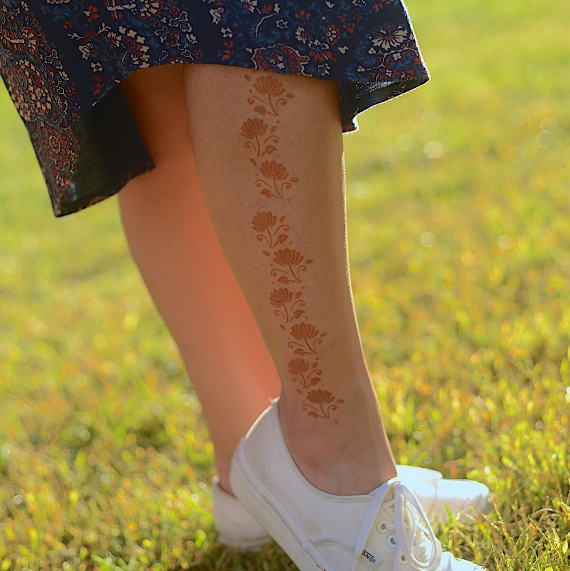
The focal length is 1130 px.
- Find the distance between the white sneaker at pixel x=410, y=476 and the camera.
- It's 960 millimetres away.
